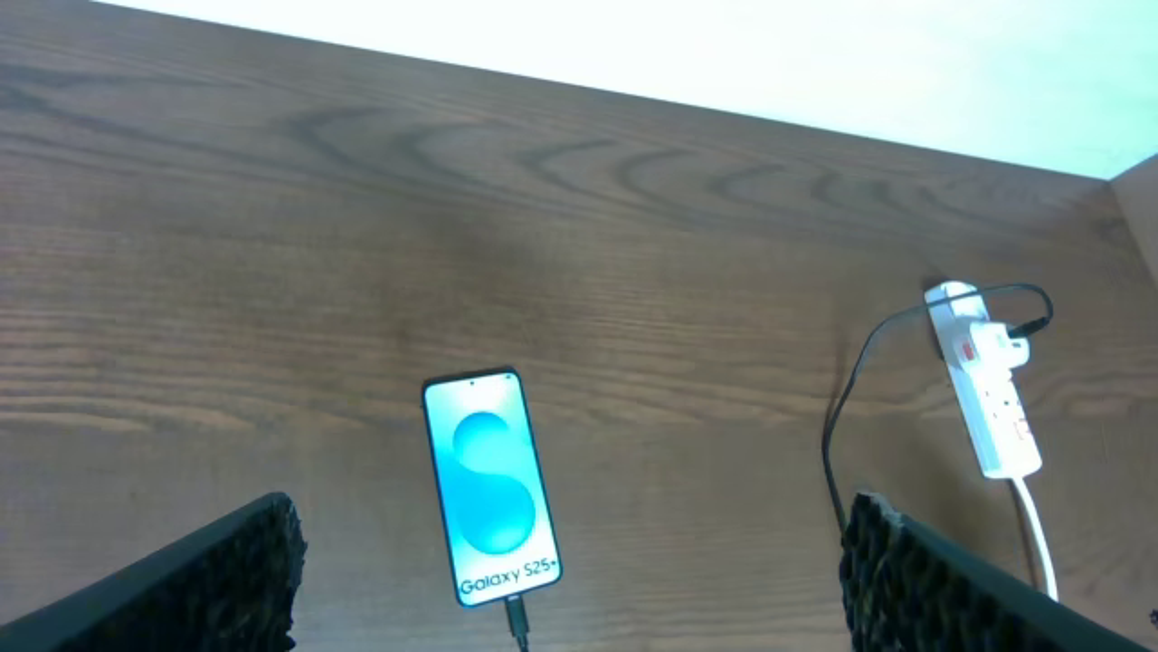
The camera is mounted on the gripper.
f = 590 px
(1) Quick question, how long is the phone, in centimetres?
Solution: about 16.0 centimeters
